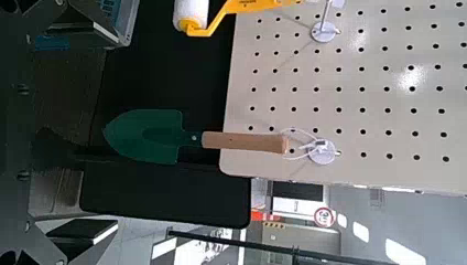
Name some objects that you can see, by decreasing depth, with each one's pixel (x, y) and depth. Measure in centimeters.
white round hook: [325, 34], 33.8 cm
white pegboard: [389, 91], 30.3 cm
white round hook: [324, 154], 30.1 cm

